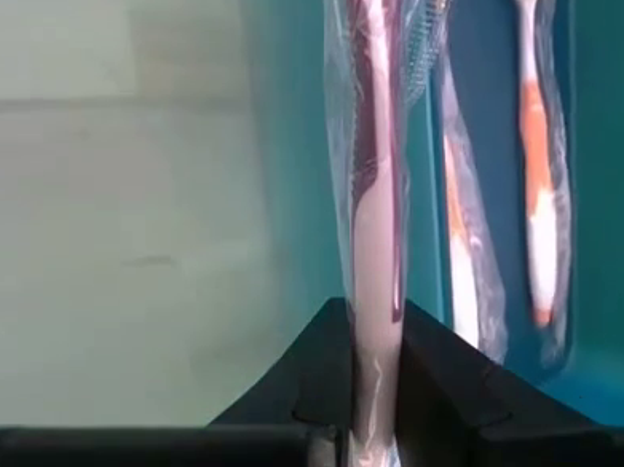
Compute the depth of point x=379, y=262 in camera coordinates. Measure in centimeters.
approx. 7.9 centimeters
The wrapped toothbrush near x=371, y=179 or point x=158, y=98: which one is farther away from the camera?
point x=158, y=98
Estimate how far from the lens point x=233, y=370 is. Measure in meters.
approx. 0.163 meters
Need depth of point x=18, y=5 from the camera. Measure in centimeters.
approx. 11.9 centimeters
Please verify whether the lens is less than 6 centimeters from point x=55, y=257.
no
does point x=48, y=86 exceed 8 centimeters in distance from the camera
yes
